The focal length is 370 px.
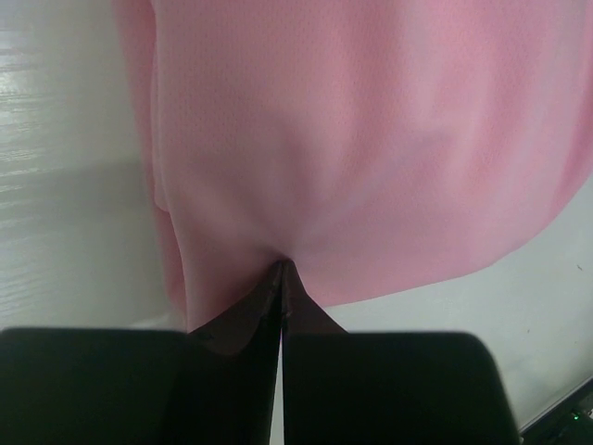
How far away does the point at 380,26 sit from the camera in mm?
107

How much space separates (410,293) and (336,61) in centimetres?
14.6

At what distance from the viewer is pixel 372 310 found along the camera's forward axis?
7.82 inches

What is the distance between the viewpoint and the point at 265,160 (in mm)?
114

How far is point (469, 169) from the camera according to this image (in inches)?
5.90

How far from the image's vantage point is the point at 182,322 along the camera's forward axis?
0.470 feet

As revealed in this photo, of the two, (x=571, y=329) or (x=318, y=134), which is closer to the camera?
(x=318, y=134)

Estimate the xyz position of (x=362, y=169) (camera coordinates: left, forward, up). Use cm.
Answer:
(-2.3, 12.7, 2.0)

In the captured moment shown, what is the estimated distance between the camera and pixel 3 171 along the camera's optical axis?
9.6cm

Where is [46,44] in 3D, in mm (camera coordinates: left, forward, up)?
(63, 90, 46)

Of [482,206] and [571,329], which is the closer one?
[482,206]

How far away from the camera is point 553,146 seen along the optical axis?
170mm

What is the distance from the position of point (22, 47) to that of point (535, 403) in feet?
1.800

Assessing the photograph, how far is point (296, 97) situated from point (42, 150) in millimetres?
72

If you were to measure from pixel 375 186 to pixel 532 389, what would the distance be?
40.4 centimetres

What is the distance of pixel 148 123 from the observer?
0.355ft

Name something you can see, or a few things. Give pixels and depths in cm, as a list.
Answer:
- cloth [371, 139]: 12.2 cm

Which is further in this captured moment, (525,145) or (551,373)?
(551,373)
